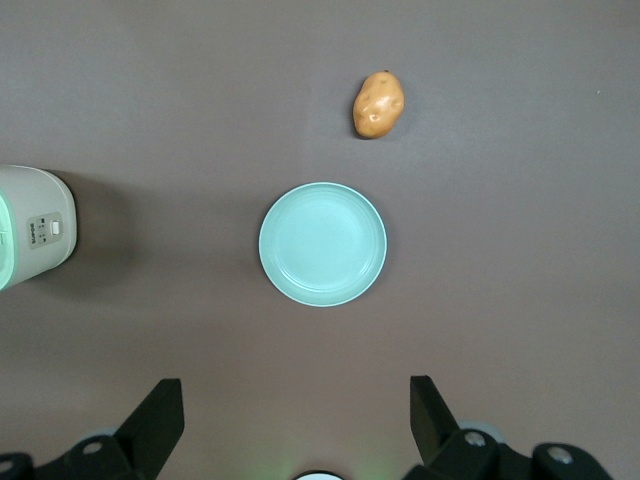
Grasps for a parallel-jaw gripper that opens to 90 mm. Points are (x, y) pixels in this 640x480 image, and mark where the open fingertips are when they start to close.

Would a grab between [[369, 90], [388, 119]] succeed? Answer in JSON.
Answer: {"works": false, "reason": "too_narrow"}

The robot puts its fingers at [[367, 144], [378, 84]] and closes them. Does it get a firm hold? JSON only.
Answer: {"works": false, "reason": "finger_hits_object"}

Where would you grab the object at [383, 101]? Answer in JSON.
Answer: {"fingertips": [[351, 91], [403, 121]]}

